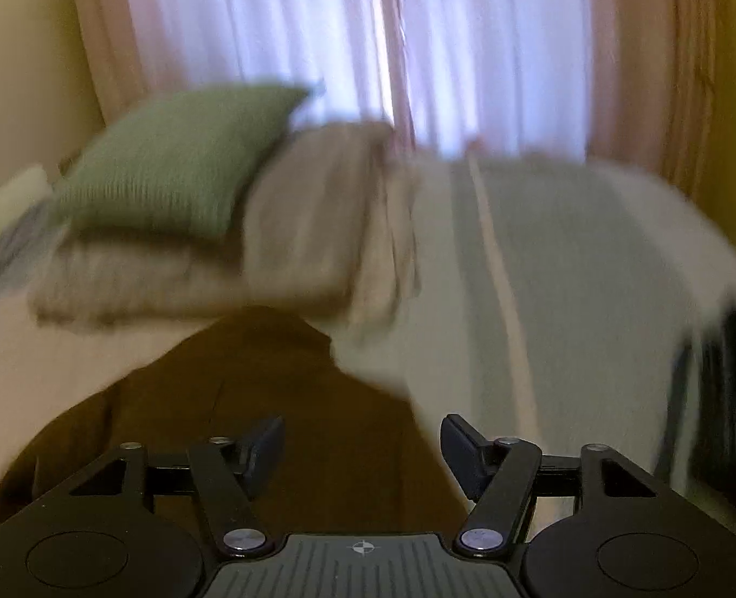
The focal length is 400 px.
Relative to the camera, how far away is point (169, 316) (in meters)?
0.591

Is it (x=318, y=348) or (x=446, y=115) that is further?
(x=446, y=115)

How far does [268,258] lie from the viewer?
527mm

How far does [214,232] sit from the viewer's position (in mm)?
524

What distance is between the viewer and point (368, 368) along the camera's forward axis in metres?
0.470

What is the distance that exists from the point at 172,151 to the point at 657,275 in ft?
2.604

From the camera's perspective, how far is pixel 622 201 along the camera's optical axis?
72.2cm

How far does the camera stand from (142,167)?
542 mm

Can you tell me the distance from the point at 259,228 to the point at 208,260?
9.4cm

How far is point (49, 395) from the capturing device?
1.604ft

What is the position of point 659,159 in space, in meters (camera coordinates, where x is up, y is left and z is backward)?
(0.522, -1.042, -1.099)

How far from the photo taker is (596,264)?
570mm

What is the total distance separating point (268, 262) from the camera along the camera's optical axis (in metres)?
0.526

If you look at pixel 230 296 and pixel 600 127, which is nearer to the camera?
pixel 230 296

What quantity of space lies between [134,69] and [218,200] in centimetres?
153.4

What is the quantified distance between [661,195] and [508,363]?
0.679m

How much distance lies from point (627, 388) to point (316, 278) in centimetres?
40.8

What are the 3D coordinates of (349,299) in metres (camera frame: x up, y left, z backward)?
(0.000, 0.023, -0.504)

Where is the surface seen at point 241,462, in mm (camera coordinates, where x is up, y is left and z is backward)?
(-38, 30, -86)

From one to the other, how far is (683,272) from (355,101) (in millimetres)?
1208

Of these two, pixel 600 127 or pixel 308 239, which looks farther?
pixel 600 127
